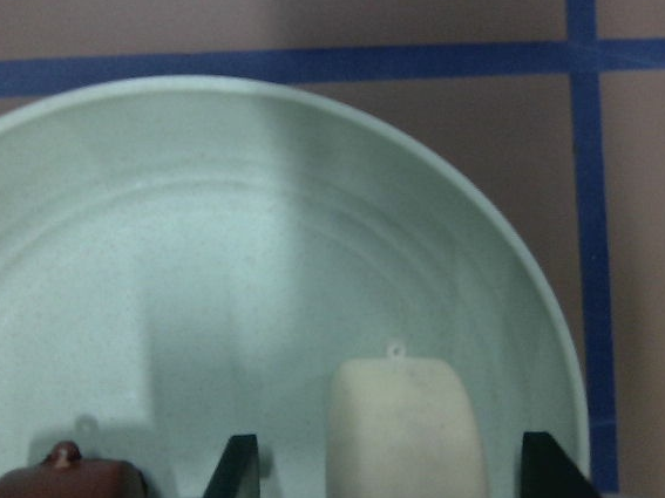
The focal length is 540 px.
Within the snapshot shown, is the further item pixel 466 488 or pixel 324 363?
pixel 324 363

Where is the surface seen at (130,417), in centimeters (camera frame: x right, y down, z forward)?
(-5.6, 4.7, 15.2)

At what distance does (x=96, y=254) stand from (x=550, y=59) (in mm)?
144

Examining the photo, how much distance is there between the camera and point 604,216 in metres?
0.169

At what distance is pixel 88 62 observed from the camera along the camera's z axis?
14.9 centimetres

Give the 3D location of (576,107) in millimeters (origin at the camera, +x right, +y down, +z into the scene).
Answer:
(76, -44, 167)

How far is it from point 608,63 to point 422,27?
60 mm

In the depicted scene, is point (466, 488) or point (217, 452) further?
point (217, 452)

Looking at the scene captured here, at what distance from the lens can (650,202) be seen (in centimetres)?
17.1

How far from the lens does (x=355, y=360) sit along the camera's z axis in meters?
0.159

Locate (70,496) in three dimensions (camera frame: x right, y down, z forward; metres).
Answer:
(-0.062, 0.059, 0.130)

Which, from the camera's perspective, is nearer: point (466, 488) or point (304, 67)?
point (466, 488)

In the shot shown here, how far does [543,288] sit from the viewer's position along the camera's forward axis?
0.465ft

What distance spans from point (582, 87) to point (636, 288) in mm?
66

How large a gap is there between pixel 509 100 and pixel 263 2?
0.254 ft

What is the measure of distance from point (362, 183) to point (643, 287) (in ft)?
0.327

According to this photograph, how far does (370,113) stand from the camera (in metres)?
0.159

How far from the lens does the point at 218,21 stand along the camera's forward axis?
0.500 feet

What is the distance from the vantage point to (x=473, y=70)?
0.531ft

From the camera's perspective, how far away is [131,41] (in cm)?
15.0
